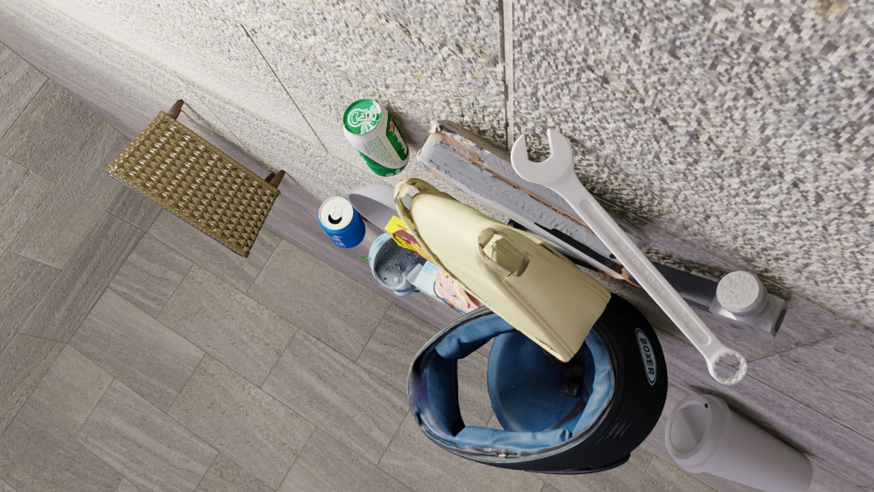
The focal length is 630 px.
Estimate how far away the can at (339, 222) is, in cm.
131.2
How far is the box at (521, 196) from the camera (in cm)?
56.8
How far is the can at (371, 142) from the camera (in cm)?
70.0
